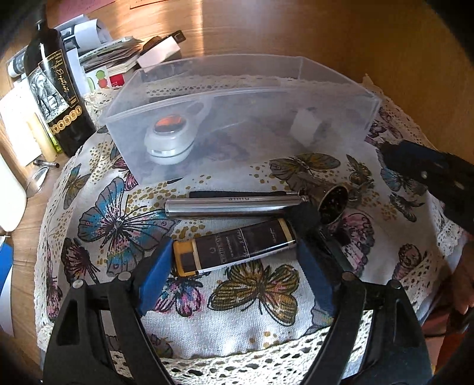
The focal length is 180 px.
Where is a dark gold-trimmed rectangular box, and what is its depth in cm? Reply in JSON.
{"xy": [237, 249], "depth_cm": 10.5}
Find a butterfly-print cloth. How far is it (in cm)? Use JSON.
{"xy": [255, 296], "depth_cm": 9.5}
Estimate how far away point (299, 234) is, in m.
0.107
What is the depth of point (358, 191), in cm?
14.6
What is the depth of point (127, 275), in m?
0.069
